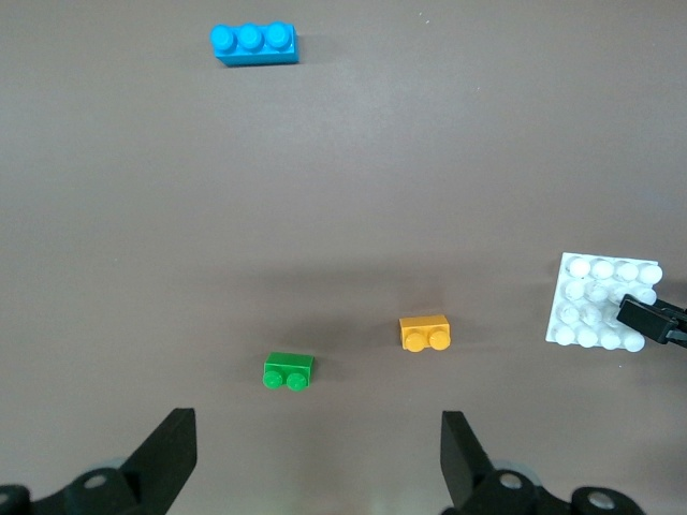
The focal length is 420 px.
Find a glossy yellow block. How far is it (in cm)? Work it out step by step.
Pixel: (421, 332)
Opposite edges: (401, 335), (449, 332)
Size in pixels = √((449 - 401)² + (335 - 332)²) = 48 px
Actual size ≈ 6.1 cm
Distance = focal length × actual size / size in pixels = 420 × 6.1 / 48 = 53.4 cm
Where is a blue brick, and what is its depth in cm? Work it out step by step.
Pixel: (247, 45)
Opposite edges: (213, 46), (296, 41)
Size in pixels = √((296 - 213)² + (46 - 41)²) = 83 px
Actual size ≈ 9.5 cm
Distance = focal length × actual size / size in pixels = 420 × 9.5 / 83 = 48.1 cm
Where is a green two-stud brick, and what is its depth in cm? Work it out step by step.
Pixel: (287, 369)
Opposite edges: (264, 369), (311, 374)
Size in pixels = √((311 - 264)² + (374 - 369)²) = 47 px
Actual size ≈ 6.3 cm
Distance = focal length × actual size / size in pixels = 420 × 6.3 / 47 = 56.3 cm
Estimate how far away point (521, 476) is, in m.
0.108
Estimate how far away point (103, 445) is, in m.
0.634
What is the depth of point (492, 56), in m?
0.507
